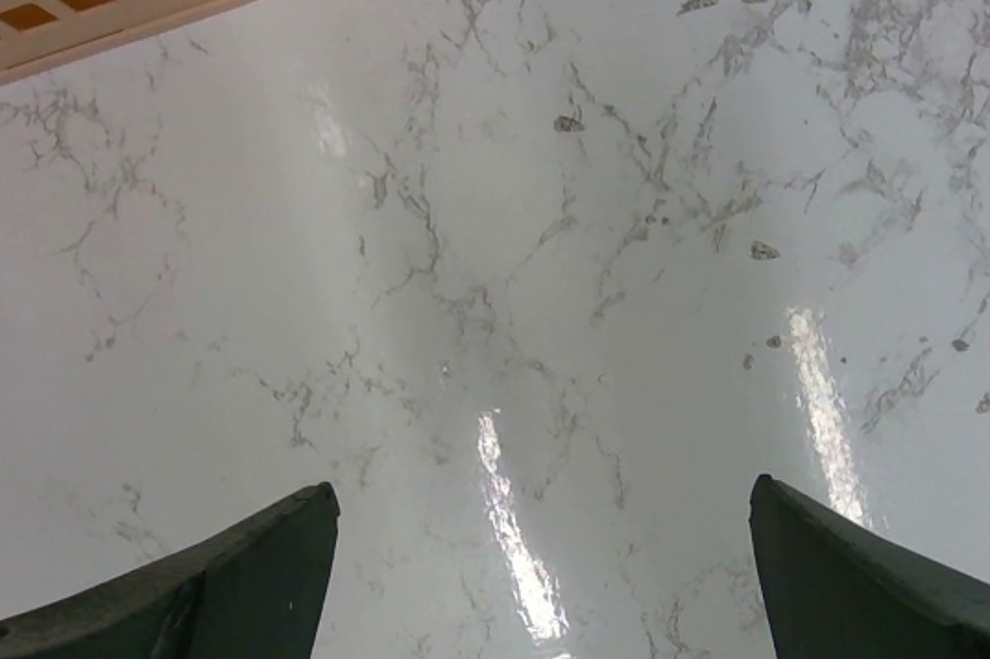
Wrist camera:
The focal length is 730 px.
[request] State whether the peach organiser at (x=74, y=10) appears left or right of the gripper.
[reply] Left.
[request] Along the approach direction, how far is the peach organiser at (x=74, y=10) past the fingertips?
[reply] 172 millimetres.
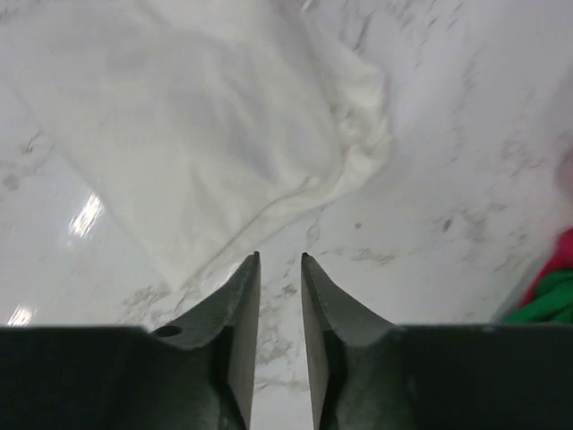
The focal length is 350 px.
[request] State whether the cream-white t-shirt at (x=206, y=116) appears left or right of the gripper.
[reply] Left.
[request] Along the approach direction, how far is the cream-white t-shirt at (x=206, y=116) past the fingertips?
[reply] 146 millimetres.
